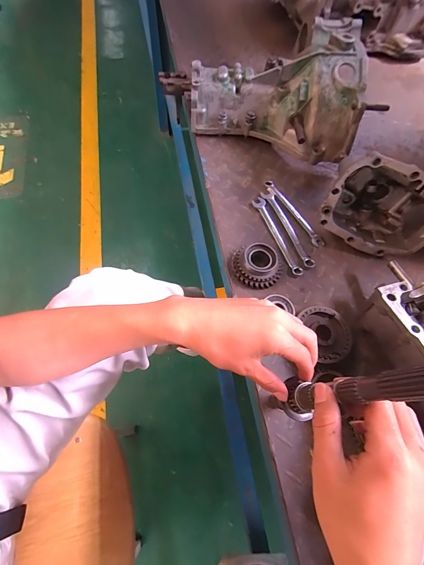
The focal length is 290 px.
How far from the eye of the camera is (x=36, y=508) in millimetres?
502

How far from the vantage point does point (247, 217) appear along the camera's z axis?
1.622ft

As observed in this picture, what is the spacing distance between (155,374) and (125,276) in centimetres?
67.9

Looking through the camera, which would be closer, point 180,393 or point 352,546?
point 352,546

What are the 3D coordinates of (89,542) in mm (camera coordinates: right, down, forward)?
(-208, 441, 492)

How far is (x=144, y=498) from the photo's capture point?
0.864 m

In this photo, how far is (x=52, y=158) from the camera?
1.469 m

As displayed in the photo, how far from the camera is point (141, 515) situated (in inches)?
33.31

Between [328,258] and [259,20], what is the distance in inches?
27.63

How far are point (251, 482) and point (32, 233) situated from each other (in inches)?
49.41

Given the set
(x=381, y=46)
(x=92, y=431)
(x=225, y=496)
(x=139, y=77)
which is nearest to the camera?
(x=92, y=431)

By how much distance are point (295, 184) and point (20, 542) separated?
2.548 feet

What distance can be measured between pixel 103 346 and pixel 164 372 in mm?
732

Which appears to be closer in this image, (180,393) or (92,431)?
(92,431)

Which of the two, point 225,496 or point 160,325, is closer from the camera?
point 160,325

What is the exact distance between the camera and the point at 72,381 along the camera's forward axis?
34.7 centimetres

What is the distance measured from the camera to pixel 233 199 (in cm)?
51.0

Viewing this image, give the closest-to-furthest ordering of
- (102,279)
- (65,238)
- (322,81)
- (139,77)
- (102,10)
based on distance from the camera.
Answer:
(102,279)
(322,81)
(65,238)
(139,77)
(102,10)

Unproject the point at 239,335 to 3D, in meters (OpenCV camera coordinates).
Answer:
(0.025, 0.048, 0.265)

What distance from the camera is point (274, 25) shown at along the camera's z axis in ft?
2.390

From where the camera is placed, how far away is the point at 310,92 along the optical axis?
481 millimetres

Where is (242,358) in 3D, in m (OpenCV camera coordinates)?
(0.029, 0.071, 0.272)

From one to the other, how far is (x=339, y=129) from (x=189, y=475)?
3.228 ft
